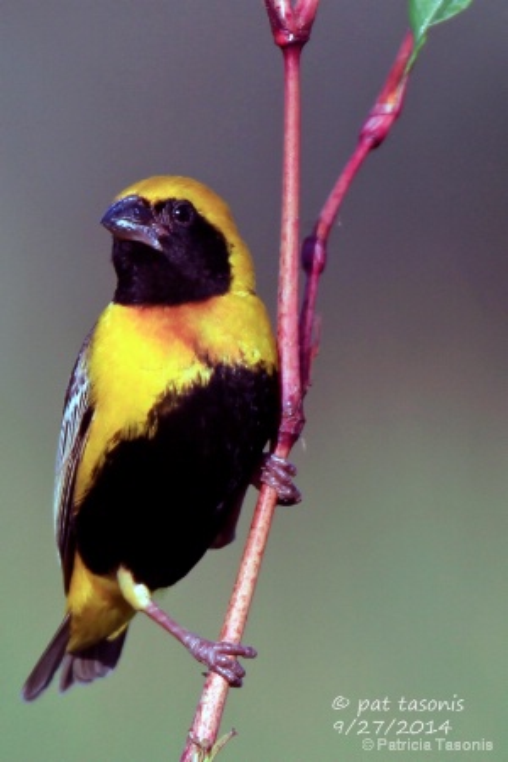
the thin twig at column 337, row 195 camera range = 29.2 centimetres
